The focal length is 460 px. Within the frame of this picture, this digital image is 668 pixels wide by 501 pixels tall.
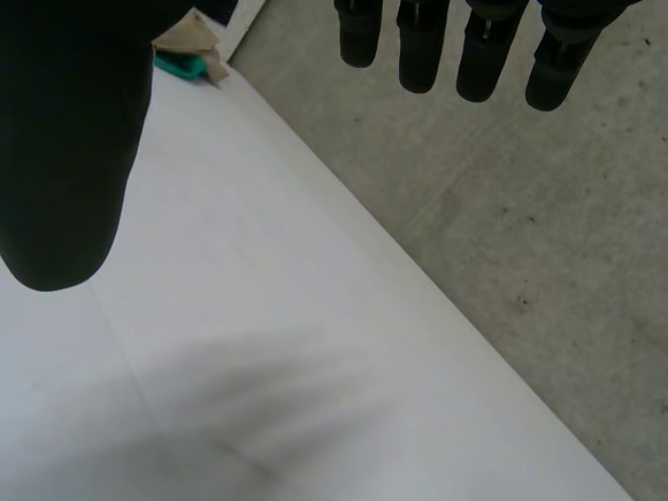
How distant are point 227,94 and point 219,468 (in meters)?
0.660

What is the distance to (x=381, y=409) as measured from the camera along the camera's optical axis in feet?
1.097

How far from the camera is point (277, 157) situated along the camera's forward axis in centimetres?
66.3

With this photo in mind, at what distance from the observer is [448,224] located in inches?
27.75

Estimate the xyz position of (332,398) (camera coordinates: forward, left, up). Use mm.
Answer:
(307, 1, -100)

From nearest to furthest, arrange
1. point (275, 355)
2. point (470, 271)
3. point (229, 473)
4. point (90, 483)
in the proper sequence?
point (90, 483) → point (229, 473) → point (275, 355) → point (470, 271)

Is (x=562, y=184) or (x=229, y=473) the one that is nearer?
(x=229, y=473)

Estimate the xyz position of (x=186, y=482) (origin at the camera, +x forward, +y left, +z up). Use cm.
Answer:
(19.6, 6.4, -10.1)

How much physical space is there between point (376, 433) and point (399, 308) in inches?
8.58

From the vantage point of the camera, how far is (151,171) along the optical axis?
15.03 inches

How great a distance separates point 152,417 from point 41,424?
45 mm

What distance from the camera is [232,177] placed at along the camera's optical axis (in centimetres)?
48.6

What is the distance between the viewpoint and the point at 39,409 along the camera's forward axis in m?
0.180

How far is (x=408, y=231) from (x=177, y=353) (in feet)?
1.779

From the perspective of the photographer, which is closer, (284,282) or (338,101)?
(284,282)

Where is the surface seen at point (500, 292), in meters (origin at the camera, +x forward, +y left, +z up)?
(0.655, -0.242, -0.061)

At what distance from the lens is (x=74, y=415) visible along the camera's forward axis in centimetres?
18.7

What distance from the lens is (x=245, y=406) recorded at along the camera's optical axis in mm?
251

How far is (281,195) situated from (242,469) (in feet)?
1.193

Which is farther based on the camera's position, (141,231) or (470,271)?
(470,271)

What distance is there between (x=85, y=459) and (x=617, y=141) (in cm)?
66.1

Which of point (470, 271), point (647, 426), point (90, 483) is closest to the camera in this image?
point (90, 483)

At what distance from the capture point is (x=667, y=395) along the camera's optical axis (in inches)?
21.21
